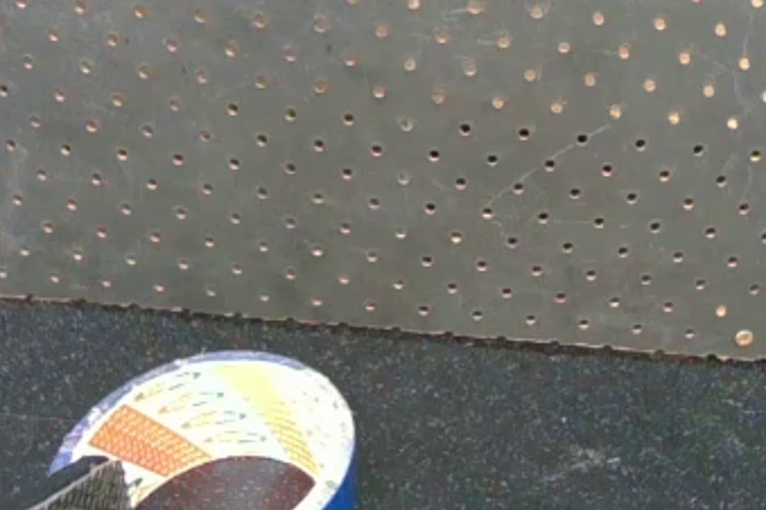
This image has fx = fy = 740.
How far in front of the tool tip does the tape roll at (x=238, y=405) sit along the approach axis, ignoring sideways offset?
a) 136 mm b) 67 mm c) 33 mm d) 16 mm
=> a) 136 mm
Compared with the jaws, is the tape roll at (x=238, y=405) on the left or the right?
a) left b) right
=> a) left
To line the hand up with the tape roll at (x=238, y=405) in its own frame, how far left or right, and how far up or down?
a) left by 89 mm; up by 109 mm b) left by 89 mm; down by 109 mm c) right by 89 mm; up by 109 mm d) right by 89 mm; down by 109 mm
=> b) left by 89 mm; down by 109 mm
